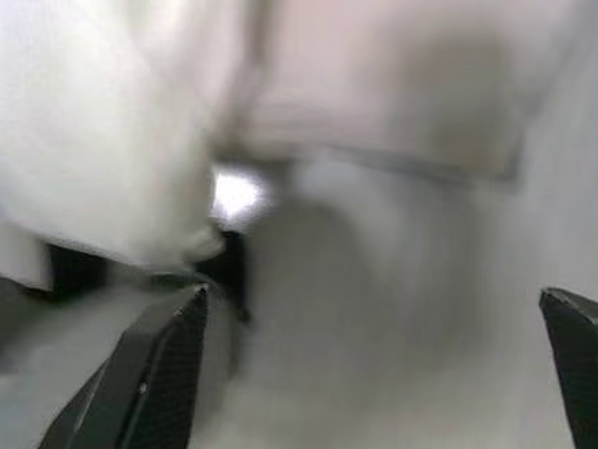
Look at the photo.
Give the depth of the spot at (583, 437) relative to the camera. Measure in mm.
=> approximately 94 millimeters
does the spot at (127, 343) exceed 200 millimeters in distance from the camera
=> no
From the spot at (127, 343), how far is the spot at (83, 433) in mm?
=> approximately 17 millimeters
Report the depth value at the spot at (83, 433). Measure in mm.
=> approximately 73 millimeters
Tell me whether the spot at (583, 203) is closer to the camera than the spot at (181, 361).
=> no
Using depth, how far is the spot at (591, 314) from the spot at (181, 361) in mm?
=> approximately 70 millimeters
